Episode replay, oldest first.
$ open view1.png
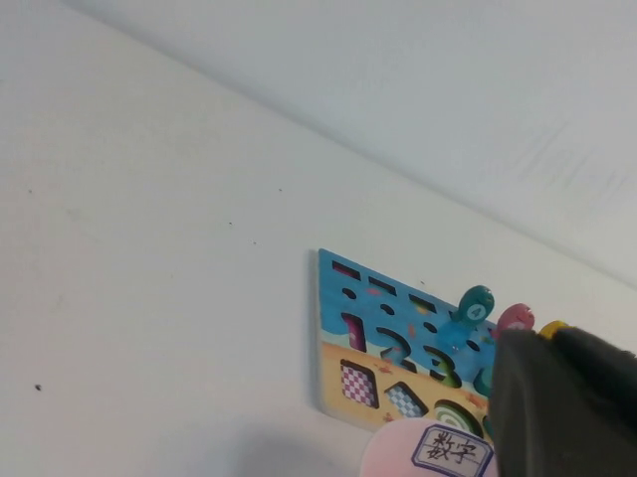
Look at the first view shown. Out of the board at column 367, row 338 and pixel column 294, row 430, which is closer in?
Pixel column 294, row 430.
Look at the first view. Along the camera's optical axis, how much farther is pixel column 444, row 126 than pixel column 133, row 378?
Roughly 0.469 m.
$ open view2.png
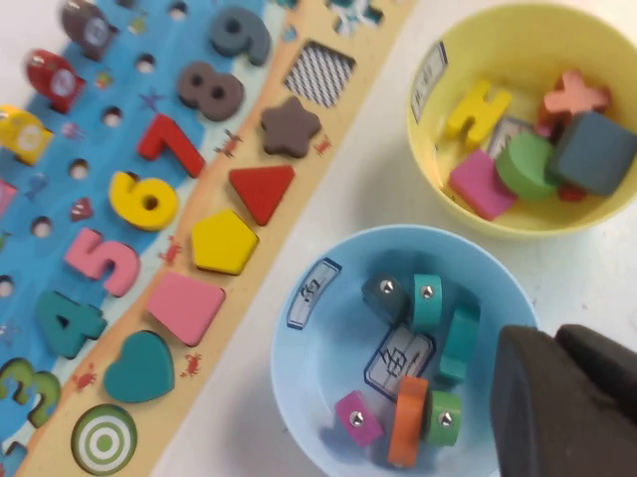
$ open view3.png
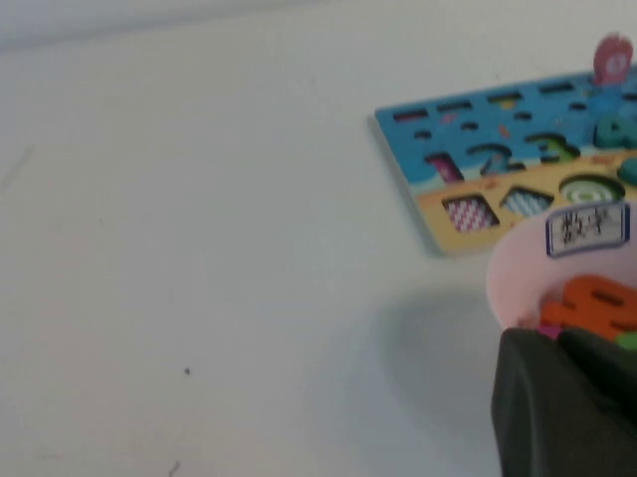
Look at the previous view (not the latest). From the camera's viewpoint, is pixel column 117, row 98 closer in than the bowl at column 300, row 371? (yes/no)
No.
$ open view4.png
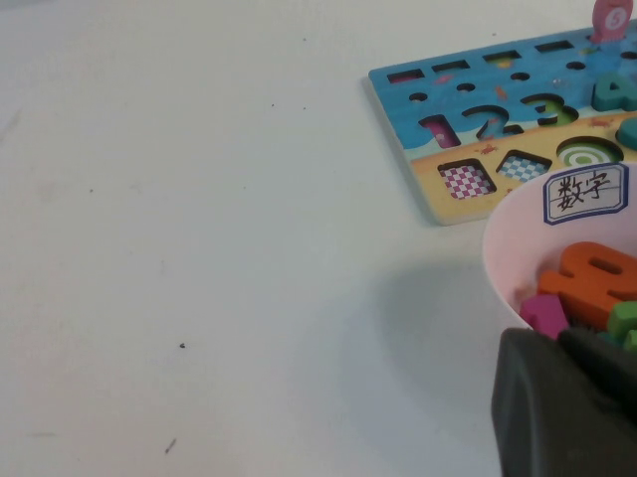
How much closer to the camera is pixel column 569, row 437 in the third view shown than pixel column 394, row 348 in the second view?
0.231 m.
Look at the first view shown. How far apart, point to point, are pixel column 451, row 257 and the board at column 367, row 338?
Roughly 0.245 m.
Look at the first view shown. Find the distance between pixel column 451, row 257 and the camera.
Roughly 0.625 m.
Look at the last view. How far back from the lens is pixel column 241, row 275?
Roughly 0.309 m.
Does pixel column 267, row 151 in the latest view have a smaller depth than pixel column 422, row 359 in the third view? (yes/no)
No.
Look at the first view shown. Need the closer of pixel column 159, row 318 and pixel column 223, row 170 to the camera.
Pixel column 159, row 318.
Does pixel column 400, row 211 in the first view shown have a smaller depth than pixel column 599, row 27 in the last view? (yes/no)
No.
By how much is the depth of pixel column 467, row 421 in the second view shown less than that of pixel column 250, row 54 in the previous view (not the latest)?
0.311 m.
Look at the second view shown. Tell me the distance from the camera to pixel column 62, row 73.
Roughly 0.344 m.
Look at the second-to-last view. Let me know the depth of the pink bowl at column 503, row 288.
Roughly 0.252 m.
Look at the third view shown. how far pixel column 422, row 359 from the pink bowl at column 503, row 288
Roughly 0.049 m.
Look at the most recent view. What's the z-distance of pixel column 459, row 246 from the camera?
Roughly 0.304 m.
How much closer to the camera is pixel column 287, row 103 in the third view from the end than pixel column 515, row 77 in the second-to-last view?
0.145 m.
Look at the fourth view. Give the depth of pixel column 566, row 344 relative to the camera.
Roughly 0.104 m.
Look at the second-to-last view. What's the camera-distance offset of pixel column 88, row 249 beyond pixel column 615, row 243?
Roughly 0.094 m.
